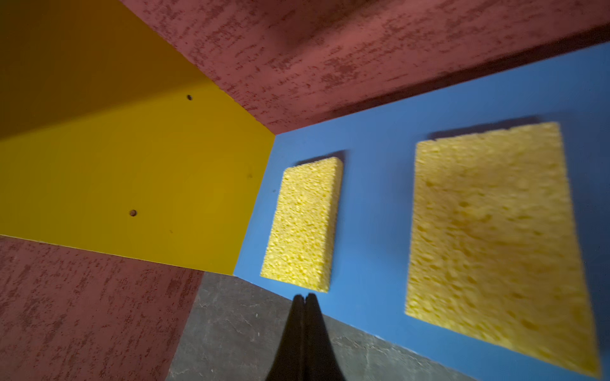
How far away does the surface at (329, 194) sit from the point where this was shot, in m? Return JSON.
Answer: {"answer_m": 0.21}
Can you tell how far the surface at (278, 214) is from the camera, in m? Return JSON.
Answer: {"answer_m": 0.24}
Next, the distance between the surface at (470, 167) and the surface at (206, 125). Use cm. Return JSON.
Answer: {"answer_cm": 26}
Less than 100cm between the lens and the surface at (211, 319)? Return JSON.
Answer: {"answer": true}
